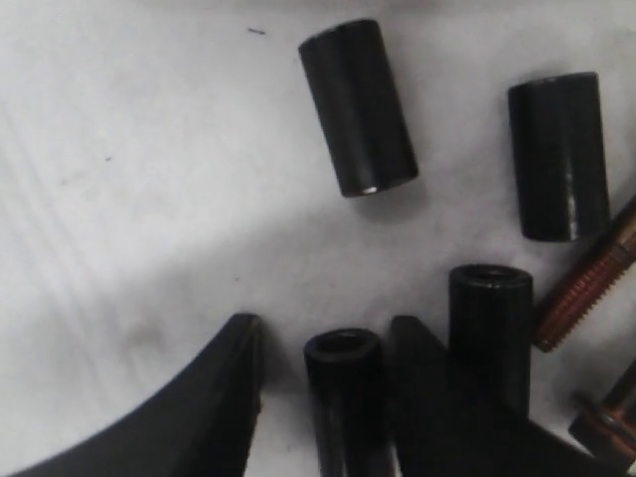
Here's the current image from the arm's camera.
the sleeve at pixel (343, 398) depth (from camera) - 10.0 centimeters
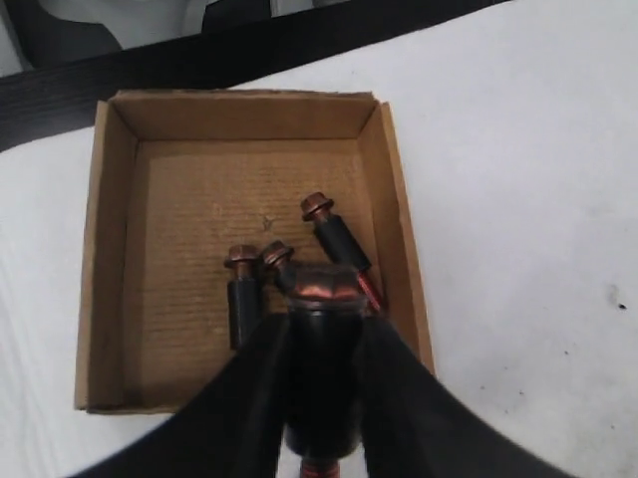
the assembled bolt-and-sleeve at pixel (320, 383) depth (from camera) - 10.7 centimeters
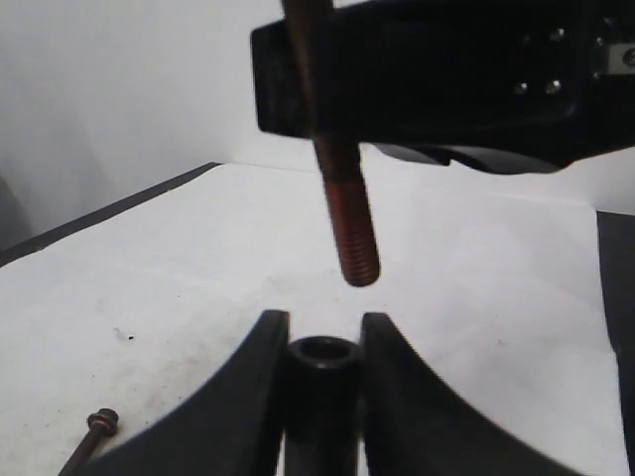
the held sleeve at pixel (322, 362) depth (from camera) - 10.2 centimeters
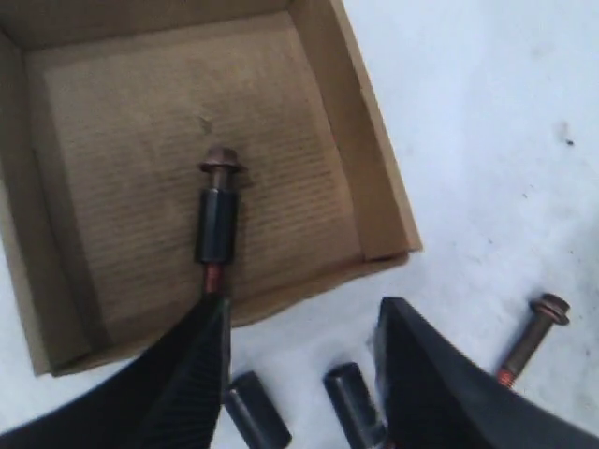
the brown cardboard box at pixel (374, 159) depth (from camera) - 21.3 centimeters
